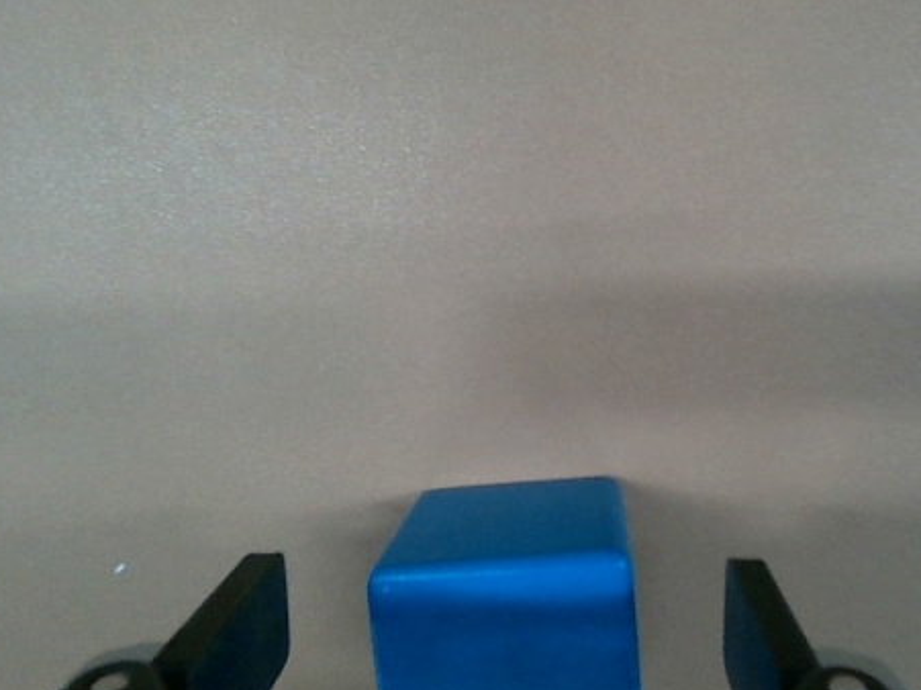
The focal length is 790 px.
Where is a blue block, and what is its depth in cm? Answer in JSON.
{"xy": [507, 625], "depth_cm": 14.6}
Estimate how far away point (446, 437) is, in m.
0.195
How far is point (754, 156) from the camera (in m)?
0.188
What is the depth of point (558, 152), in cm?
18.9
